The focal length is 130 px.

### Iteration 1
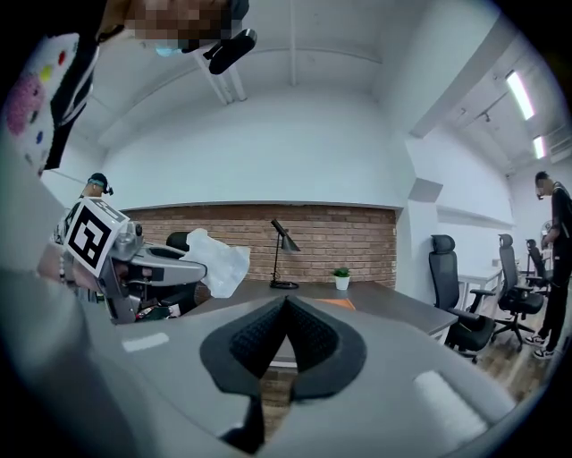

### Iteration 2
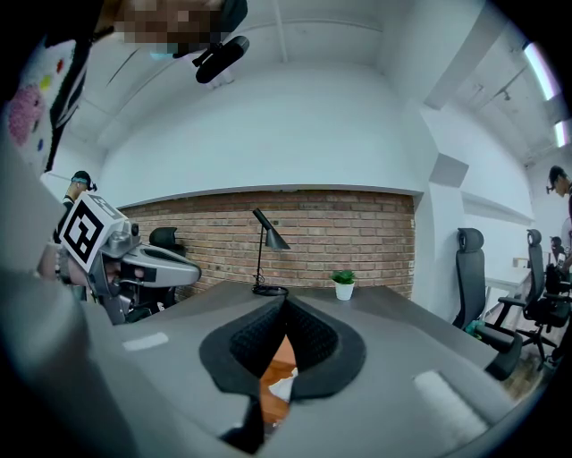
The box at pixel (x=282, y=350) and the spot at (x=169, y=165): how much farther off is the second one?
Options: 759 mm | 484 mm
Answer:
759 mm
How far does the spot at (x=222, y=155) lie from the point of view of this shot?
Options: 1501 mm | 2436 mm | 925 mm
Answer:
925 mm
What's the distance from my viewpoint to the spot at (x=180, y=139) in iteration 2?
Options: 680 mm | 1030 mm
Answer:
1030 mm
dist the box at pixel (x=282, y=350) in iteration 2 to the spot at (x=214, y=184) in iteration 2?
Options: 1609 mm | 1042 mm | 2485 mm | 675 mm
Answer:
1042 mm
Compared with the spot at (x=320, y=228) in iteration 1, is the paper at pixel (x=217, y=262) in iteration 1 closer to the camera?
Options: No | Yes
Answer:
Yes
